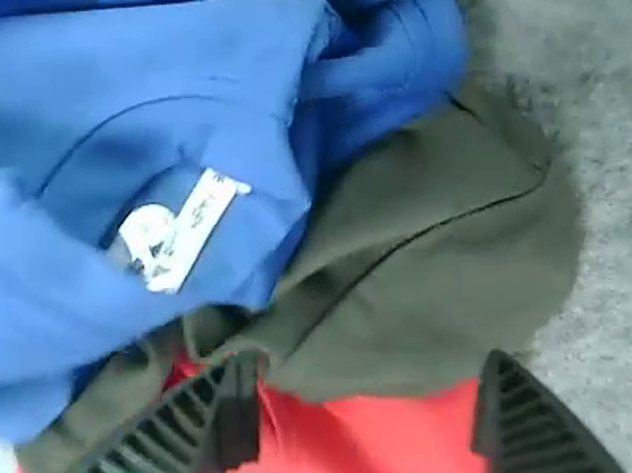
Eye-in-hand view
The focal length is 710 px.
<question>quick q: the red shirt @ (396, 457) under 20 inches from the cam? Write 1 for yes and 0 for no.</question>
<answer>1</answer>
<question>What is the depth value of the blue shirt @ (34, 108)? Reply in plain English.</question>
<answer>The photo places the blue shirt @ (34, 108) at a depth of 7.1 inches.</answer>
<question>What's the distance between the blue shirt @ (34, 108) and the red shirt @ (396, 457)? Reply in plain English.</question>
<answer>Measured point to point, the blue shirt @ (34, 108) and the red shirt @ (396, 457) are 5.7 inches apart.</answer>
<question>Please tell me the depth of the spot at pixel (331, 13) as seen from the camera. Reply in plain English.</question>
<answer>From the viewpoint of this photo, the spot at pixel (331, 13) is 7.7 inches away.</answer>
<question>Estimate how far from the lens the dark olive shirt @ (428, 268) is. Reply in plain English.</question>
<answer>The range from the camera to the dark olive shirt @ (428, 268) is 8.5 inches.</answer>
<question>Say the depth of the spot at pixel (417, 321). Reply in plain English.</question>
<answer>Looking through the camera, the spot at pixel (417, 321) is about 8.4 inches away.</answer>
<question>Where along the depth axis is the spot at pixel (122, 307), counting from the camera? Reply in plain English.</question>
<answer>From the lens, the spot at pixel (122, 307) is about 6.6 inches away.</answer>
